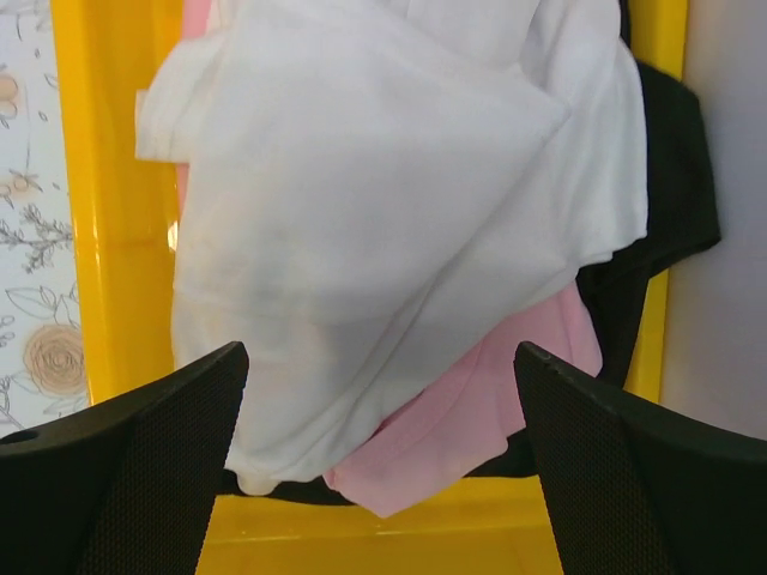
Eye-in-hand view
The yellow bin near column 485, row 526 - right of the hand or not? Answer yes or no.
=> Yes.
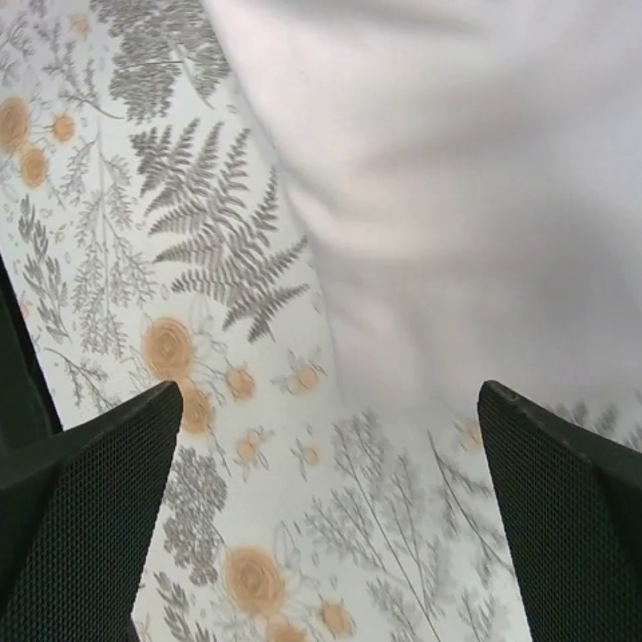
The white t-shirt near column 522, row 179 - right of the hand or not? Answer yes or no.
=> Yes.
